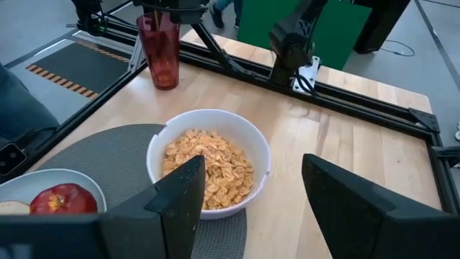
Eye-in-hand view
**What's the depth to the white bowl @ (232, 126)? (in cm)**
41.8

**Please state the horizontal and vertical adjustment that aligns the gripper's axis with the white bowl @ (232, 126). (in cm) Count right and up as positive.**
(-0.6, -8.7)

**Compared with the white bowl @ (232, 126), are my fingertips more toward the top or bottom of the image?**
bottom

